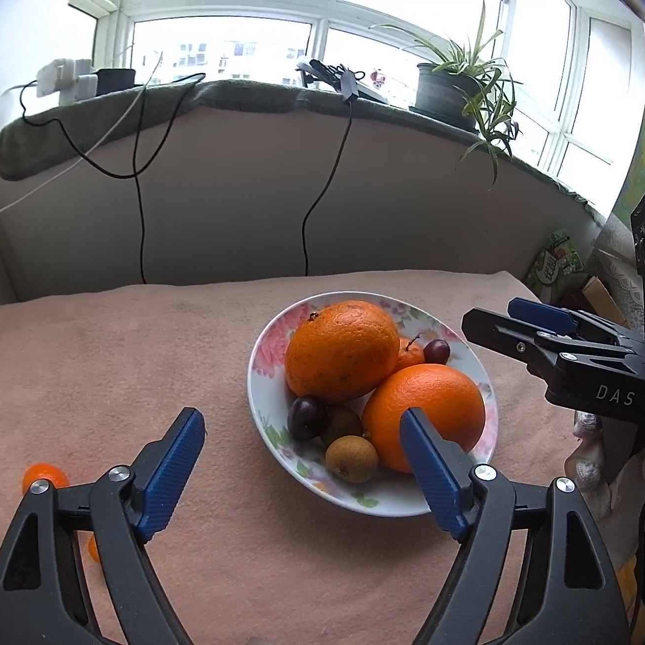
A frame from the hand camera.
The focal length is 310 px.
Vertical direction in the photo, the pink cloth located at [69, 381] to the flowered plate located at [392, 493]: down.
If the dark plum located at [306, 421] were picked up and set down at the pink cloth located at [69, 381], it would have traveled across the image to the left.
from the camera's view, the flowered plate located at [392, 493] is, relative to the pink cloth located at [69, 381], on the right.
